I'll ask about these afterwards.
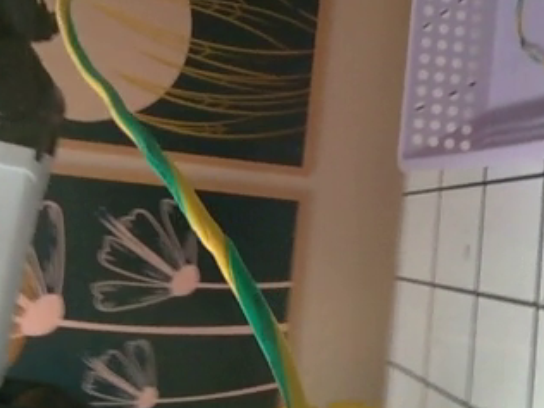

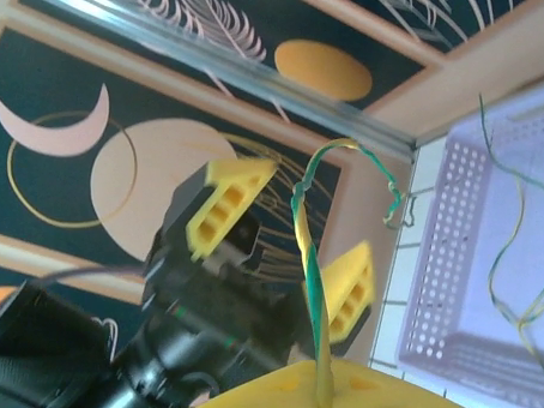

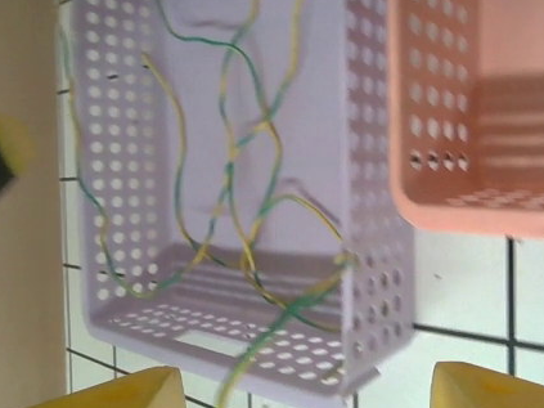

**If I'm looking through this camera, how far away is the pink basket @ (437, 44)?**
234 mm

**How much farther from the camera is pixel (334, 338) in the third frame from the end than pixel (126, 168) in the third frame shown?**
453 mm

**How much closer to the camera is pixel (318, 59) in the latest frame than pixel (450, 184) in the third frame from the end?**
347 mm

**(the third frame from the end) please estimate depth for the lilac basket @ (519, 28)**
567 mm

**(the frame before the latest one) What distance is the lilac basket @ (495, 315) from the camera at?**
551 mm

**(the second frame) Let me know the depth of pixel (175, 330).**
270 mm

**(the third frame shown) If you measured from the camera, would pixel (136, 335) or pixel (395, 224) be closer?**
pixel (395, 224)

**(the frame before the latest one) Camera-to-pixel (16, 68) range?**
772 mm

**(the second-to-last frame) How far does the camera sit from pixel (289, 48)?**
785 mm

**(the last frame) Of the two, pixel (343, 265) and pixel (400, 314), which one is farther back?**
pixel (400, 314)

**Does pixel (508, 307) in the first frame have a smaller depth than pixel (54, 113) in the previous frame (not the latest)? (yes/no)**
yes

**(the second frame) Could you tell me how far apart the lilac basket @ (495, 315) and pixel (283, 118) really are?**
523 mm

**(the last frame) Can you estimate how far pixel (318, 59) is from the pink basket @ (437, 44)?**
117 mm

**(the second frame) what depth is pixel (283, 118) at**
902 mm

